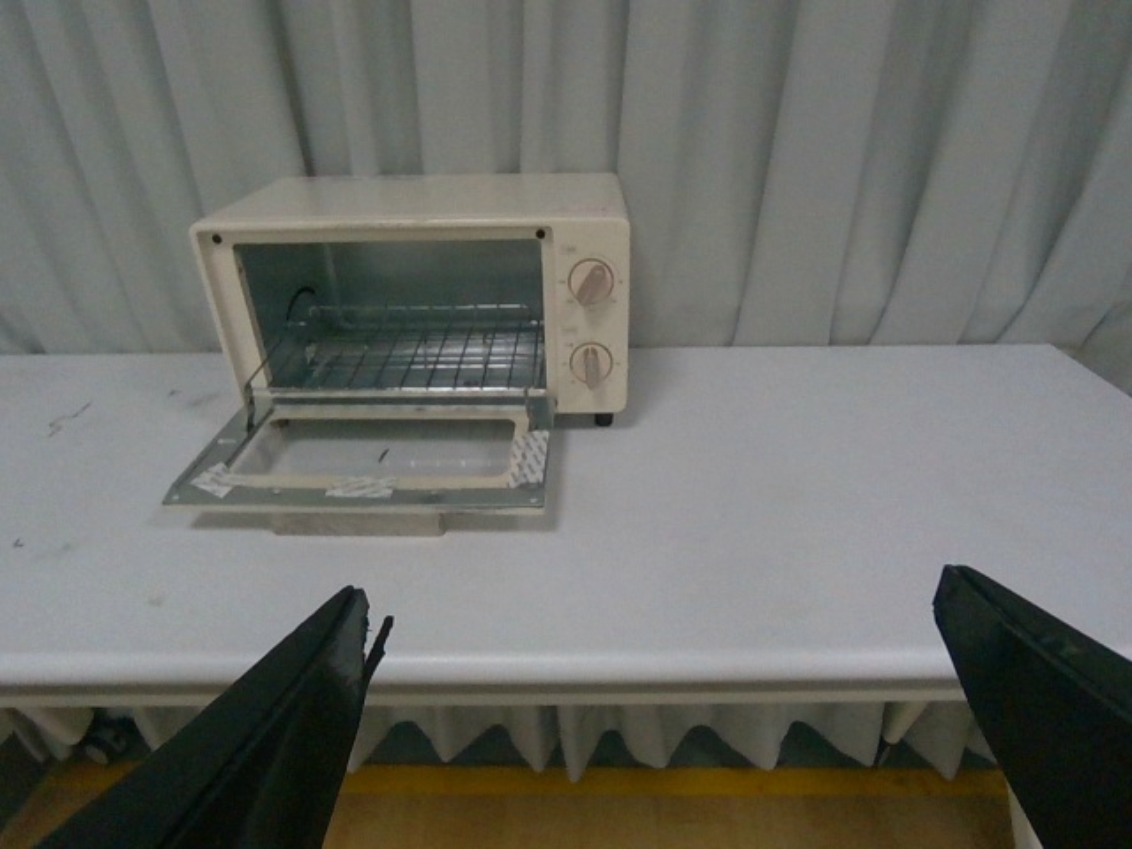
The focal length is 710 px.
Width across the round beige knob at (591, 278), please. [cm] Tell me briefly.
The span of the round beige knob at (591, 278) from edge to edge is 3.7 cm.

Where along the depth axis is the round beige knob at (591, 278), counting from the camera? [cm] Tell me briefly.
The distance between the lens and the round beige knob at (591, 278) is 59.2 cm.

